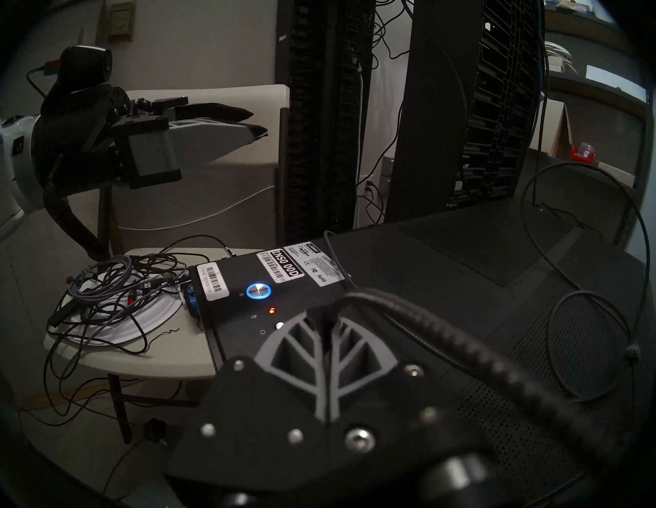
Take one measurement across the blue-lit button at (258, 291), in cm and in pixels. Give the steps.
True size ≈ 1.8 cm
Edge pixels: (246, 291), (271, 291)
Size in pixels = 271 - 246 = 25 px
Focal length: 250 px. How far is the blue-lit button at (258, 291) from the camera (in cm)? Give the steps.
Distance = focal length * true size / size in pixels = 250 * 1.8 / 25 = 18.0 cm
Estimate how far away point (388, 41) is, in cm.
104.4
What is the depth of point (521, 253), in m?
0.27
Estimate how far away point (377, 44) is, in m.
0.94
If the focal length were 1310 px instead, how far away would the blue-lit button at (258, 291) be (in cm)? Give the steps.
Distance = focal length * true size / size in pixels = 1310 * 1.8 / 25 = 94.3 cm
